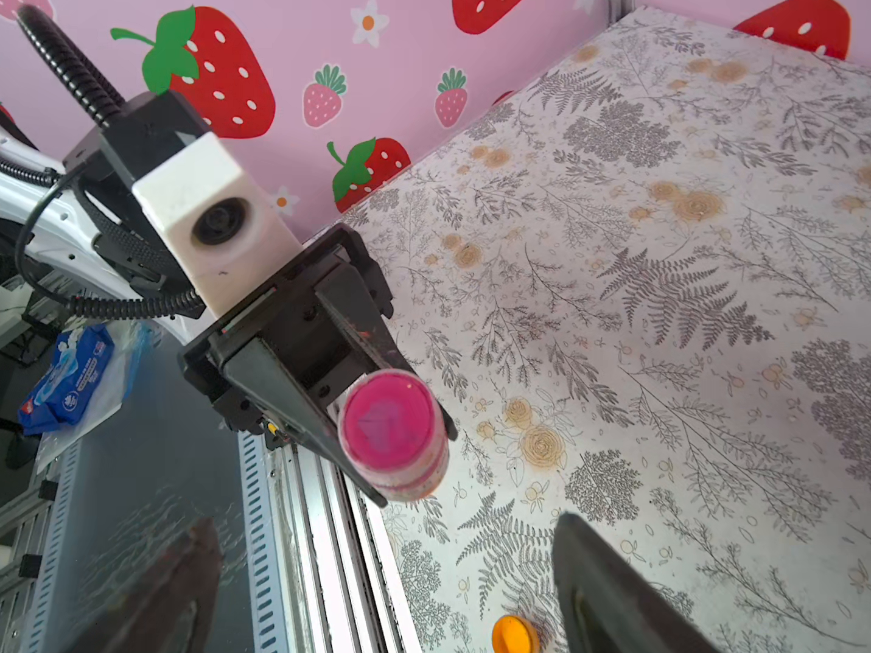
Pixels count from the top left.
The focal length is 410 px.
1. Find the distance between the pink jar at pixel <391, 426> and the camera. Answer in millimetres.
125 millimetres, roughly.
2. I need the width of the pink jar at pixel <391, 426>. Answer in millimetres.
Something like 30 millimetres.
